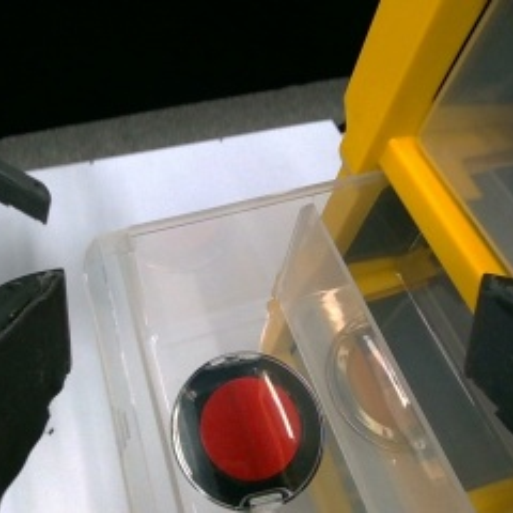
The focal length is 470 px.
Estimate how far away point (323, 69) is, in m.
1.03
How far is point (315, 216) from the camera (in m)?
0.16
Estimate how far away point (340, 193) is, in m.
0.17
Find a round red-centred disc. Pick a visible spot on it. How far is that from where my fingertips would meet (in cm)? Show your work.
Where the fingertips would meet: pixel (258, 283), depth: about 11.2 cm
Round red-centred disc: pixel (249, 417), depth: about 19.0 cm
Ahead = object depth - fingertip depth = 19.0 - 11.2 = 7.8 cm
Right of the fingertips: about 0.2 cm
Down from the fingertips: about 6.0 cm
Total distance = sqrt(ahead^2 + right^2 + down^2) = sqrt(7.8^2 + 0.2^2 + 6.0^2) = 9.8 cm
